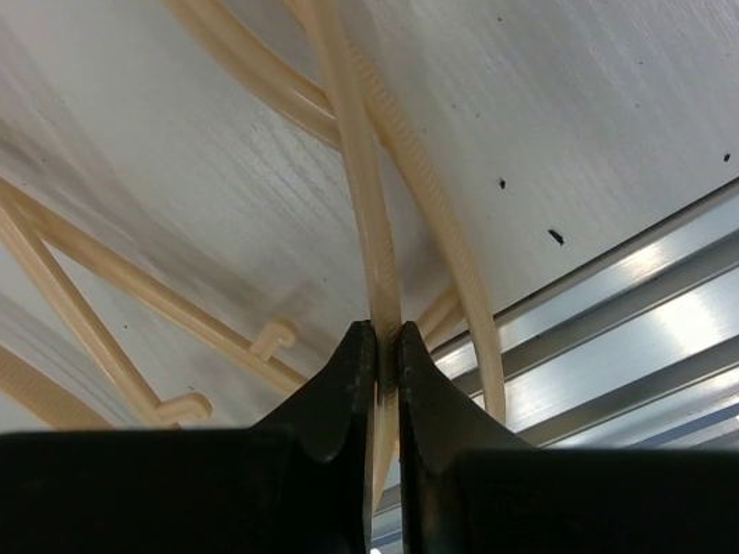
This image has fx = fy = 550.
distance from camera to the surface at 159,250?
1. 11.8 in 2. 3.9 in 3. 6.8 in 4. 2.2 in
3.
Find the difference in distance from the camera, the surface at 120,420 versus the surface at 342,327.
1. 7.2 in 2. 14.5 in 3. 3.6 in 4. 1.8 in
4.
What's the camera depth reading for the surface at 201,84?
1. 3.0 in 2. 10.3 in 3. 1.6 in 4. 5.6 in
4.
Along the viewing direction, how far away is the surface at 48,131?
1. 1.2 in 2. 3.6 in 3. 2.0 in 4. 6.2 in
4.
